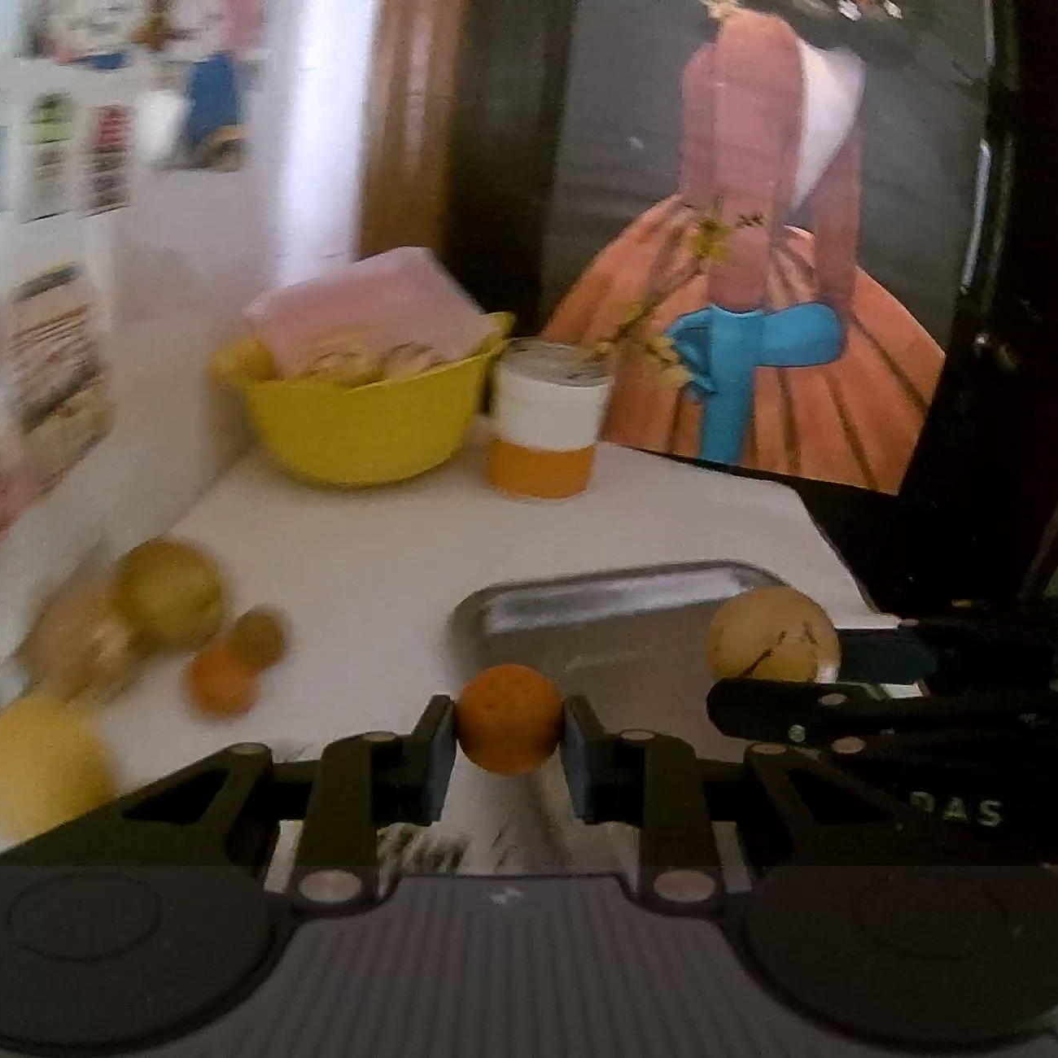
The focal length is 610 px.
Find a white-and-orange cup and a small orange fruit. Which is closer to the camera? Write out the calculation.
White-and-orange cup: pixel (548, 419), depth ≈ 39.8 cm
Small orange fruit: pixel (509, 717), depth ≈ 12.8 cm
Depths: 12.8 < 39.8
Closer: small orange fruit
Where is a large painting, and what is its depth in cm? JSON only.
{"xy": [746, 243], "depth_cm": 62.9}
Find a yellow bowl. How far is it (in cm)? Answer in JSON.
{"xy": [363, 424], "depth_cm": 36.1}
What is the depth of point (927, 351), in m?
0.672
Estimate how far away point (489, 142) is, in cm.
58.6
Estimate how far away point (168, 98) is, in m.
0.231
